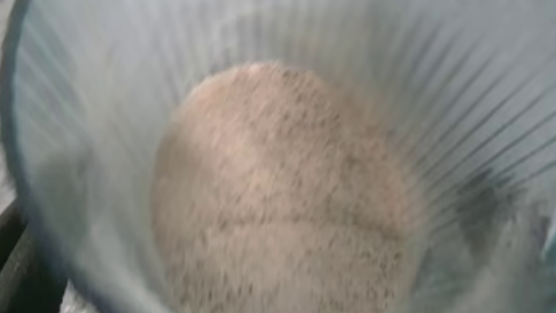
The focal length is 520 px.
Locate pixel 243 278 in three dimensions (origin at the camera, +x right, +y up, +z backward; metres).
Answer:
(-0.011, -0.038, -0.161)

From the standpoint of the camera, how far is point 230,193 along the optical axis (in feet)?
0.552

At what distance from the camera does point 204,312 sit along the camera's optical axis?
15.6cm

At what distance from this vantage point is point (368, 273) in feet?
0.536

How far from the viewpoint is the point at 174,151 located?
170 millimetres

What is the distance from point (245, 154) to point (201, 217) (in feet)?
0.082

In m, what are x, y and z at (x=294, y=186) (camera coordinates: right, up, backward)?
(0.005, -0.010, -0.170)

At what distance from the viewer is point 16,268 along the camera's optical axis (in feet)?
0.268

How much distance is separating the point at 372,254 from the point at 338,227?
0.044 feet

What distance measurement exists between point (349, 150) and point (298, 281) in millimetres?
46

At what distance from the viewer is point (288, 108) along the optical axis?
0.177 m

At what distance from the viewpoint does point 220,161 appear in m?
0.170

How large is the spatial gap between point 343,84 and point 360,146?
21 mm

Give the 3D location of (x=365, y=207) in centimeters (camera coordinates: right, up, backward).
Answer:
(2.8, -1.7, -17.0)

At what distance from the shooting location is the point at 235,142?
0.566 feet

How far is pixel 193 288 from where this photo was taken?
0.520 ft
